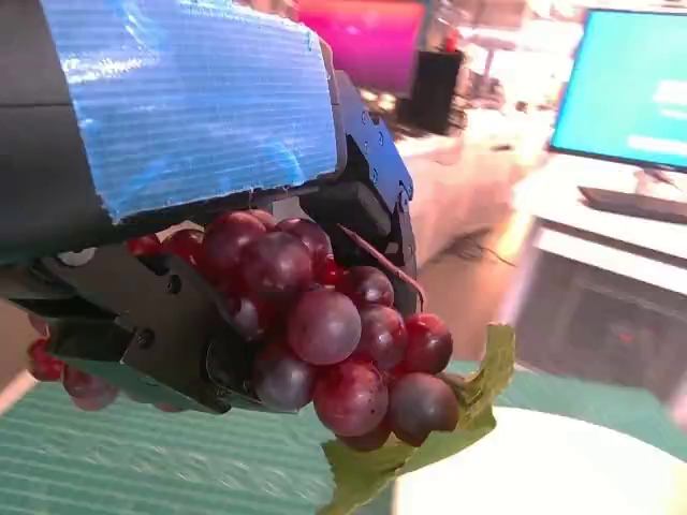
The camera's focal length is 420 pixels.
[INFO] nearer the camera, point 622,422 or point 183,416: point 183,416
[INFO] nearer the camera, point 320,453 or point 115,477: point 115,477
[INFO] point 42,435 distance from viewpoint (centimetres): 30
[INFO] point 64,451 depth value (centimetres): 30
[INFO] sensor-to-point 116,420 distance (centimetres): 33
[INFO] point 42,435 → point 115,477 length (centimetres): 7
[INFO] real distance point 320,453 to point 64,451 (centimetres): 18
